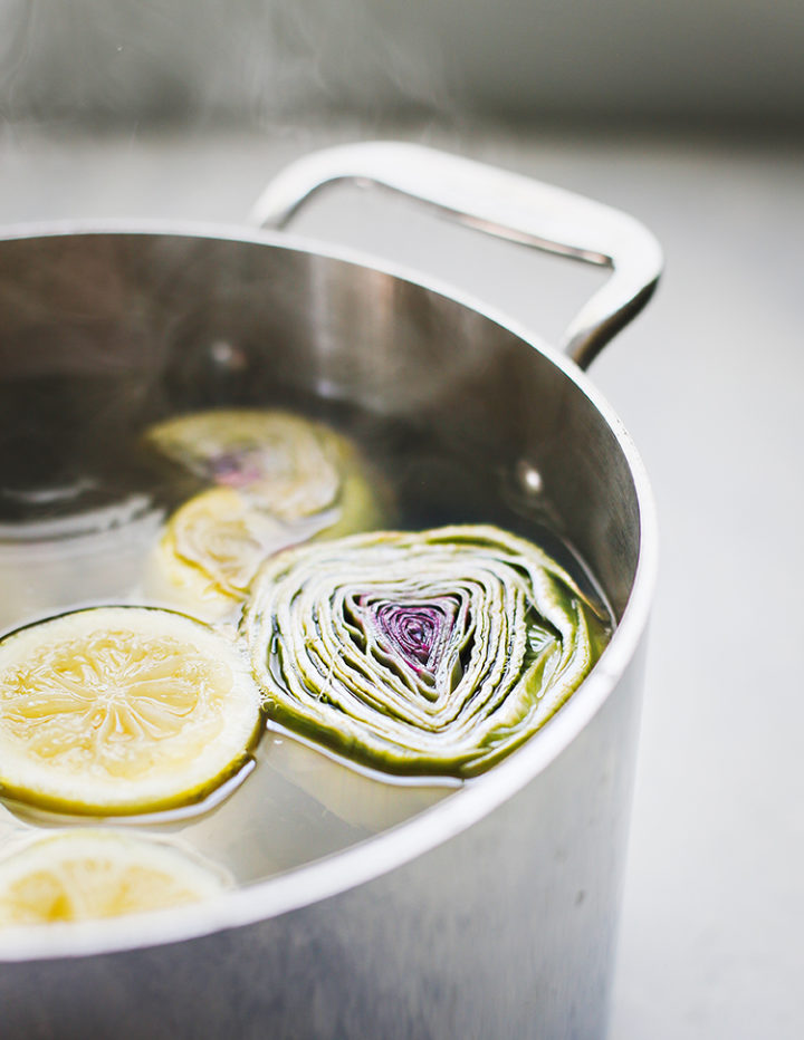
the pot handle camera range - 468 millimeters
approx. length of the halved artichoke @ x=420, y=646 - 89 millimeters
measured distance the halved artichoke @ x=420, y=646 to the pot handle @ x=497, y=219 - 125 millimeters
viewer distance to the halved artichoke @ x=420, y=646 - 423 millimeters
